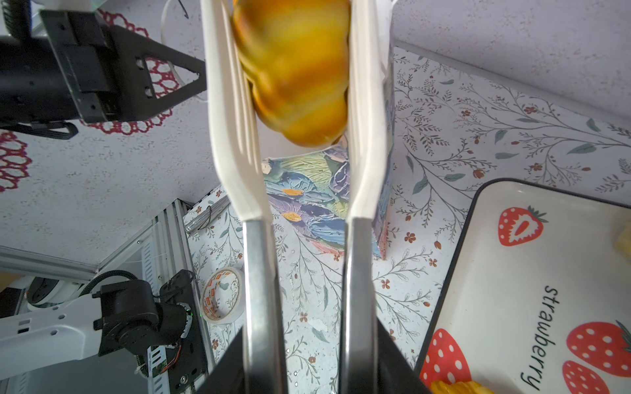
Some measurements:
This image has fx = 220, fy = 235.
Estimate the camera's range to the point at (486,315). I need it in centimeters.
27.6 cm
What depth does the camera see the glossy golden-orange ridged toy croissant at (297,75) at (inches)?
3.3 in
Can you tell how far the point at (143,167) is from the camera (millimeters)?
524 mm
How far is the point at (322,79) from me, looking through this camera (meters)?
0.086 m
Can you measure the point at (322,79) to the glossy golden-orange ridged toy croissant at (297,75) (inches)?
0.4 in
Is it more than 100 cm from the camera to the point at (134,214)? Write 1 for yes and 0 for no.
0
